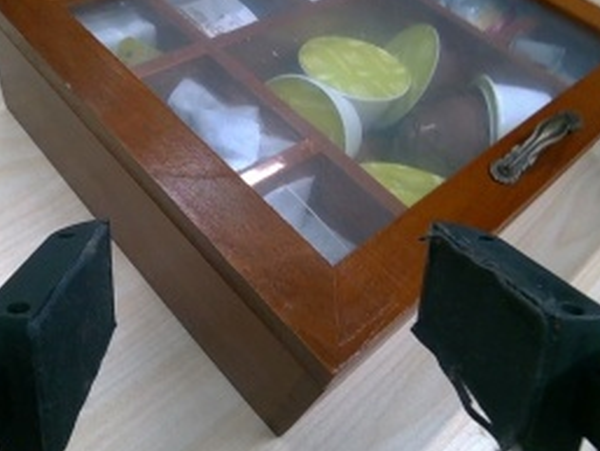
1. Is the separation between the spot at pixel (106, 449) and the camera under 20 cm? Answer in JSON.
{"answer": true}
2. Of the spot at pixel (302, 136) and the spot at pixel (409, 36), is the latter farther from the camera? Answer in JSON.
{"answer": true}
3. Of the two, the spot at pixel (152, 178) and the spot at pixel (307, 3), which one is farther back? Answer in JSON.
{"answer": "spot at pixel (307, 3)"}
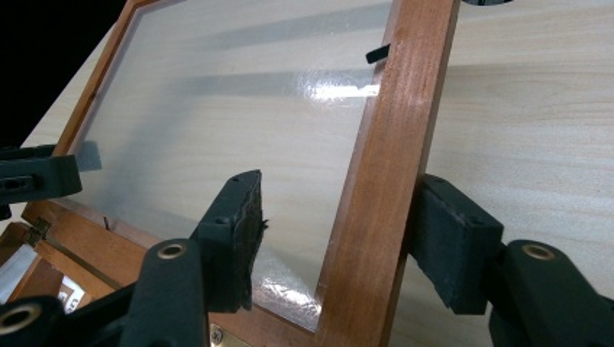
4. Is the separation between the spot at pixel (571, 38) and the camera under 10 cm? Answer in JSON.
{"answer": false}
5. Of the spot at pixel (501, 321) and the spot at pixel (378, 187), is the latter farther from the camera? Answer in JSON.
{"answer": true}
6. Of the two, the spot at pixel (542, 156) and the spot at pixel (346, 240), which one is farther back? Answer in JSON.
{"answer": "spot at pixel (542, 156)"}
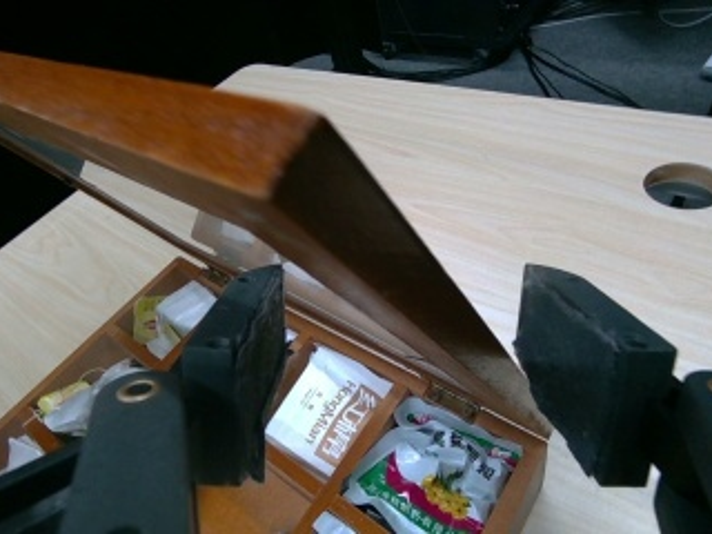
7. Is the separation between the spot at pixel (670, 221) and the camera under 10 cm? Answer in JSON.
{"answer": false}
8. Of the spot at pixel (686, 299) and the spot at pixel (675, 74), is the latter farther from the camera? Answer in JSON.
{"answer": true}
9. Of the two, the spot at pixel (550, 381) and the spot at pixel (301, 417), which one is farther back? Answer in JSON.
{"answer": "spot at pixel (301, 417)"}
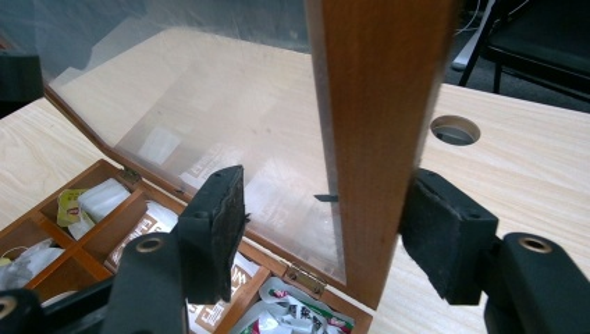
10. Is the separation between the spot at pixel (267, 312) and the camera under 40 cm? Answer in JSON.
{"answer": true}
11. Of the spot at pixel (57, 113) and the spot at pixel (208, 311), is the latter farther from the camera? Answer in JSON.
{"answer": false}
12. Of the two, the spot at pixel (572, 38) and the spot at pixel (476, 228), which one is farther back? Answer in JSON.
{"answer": "spot at pixel (572, 38)"}
